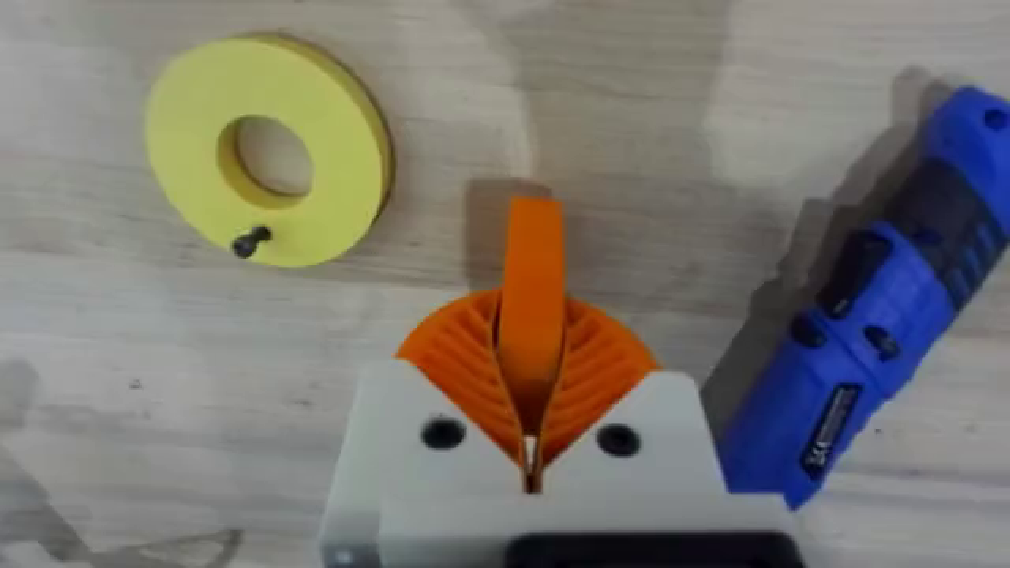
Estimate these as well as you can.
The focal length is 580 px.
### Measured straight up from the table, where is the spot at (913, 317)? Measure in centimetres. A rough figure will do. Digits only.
4

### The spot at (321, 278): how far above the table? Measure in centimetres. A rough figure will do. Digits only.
0

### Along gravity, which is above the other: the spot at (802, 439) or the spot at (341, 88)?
spot at (802, 439)

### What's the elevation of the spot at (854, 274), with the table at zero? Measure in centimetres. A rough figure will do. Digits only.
3

